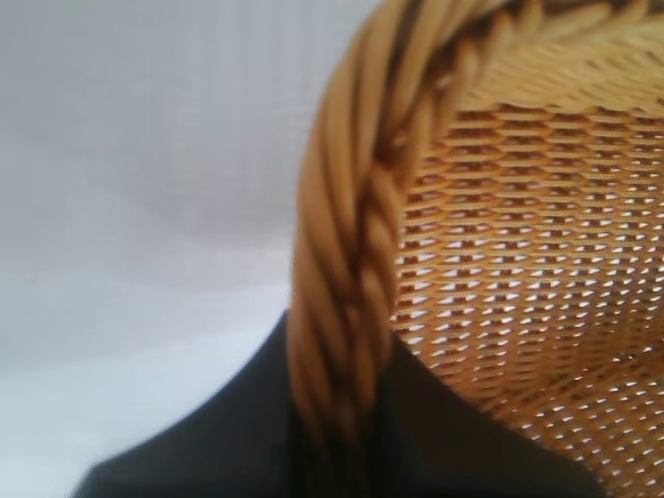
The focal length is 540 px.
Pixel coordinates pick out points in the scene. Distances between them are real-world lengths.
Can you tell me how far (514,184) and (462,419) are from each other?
12.6 cm

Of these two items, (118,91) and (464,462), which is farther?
(118,91)

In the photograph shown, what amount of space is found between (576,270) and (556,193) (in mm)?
37

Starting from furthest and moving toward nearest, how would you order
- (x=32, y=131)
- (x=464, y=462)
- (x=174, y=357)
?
(x=174, y=357), (x=32, y=131), (x=464, y=462)

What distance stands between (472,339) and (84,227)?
15.0 cm

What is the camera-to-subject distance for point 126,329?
0.716 ft

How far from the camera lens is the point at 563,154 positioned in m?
0.186

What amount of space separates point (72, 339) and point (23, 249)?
41mm

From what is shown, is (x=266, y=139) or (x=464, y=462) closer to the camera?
(x=464, y=462)

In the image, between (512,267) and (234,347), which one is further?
(234,347)

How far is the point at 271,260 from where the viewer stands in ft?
0.749

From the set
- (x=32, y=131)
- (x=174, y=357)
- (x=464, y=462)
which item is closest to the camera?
(x=464, y=462)

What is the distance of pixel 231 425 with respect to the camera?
2.80 inches

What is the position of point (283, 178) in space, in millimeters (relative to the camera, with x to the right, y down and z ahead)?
(-21, -22, 214)

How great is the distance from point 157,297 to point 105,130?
0.069 m

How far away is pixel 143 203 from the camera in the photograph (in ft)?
0.672

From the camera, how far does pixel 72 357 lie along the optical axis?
213mm

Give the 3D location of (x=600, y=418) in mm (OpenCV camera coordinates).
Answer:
(104, 73, 213)

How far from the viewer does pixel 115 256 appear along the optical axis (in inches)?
8.15

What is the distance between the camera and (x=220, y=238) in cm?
21.9

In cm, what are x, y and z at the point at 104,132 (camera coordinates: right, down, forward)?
(-8.2, -3.6, 19.2)

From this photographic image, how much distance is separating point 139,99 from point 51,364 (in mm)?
108

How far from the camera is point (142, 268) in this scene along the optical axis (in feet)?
0.698
